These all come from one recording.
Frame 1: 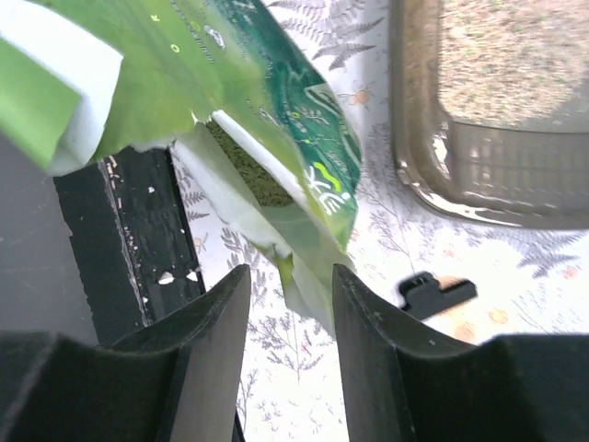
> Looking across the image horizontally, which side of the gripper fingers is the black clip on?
Right.
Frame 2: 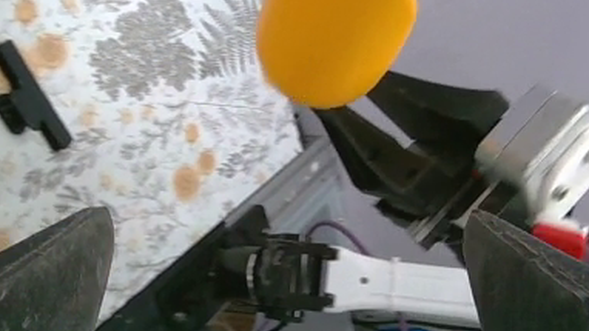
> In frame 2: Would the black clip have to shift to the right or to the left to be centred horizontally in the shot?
Right.
